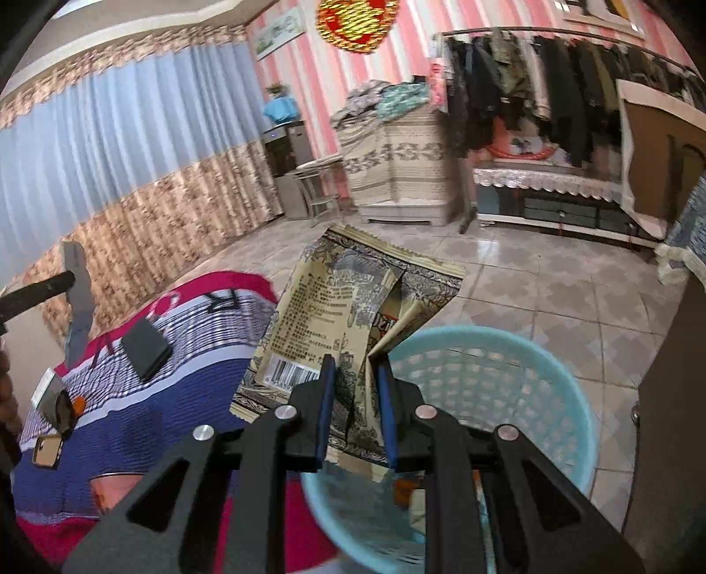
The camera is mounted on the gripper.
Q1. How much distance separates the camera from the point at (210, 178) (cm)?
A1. Its depth is about 223 cm.

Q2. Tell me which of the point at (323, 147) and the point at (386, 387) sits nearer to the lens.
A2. The point at (386, 387) sits closer.

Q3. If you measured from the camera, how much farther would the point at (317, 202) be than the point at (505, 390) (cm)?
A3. Estimated 225 cm.

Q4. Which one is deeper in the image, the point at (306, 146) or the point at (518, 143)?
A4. The point at (306, 146) is deeper.

